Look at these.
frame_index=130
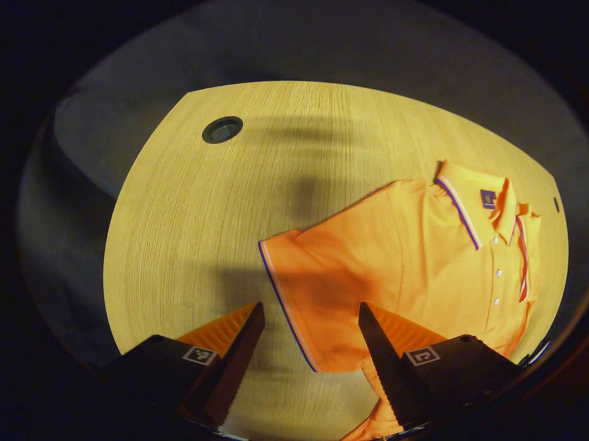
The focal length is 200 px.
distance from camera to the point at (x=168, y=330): 6 inches
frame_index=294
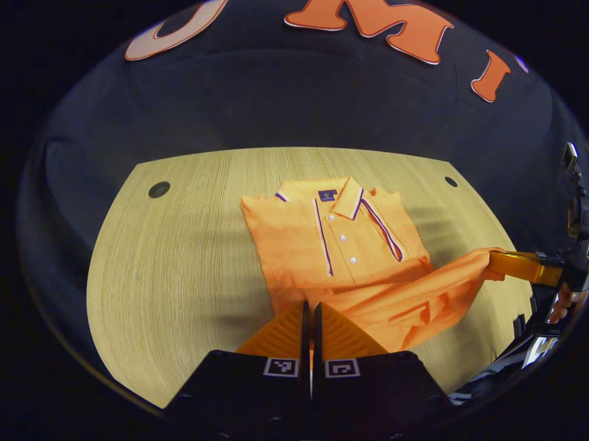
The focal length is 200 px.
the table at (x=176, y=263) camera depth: 11 inches
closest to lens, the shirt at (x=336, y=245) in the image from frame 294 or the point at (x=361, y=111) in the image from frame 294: the shirt at (x=336, y=245) in the image from frame 294
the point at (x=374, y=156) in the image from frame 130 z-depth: 8 inches
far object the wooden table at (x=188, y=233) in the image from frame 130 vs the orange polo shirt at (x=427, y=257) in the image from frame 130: the wooden table
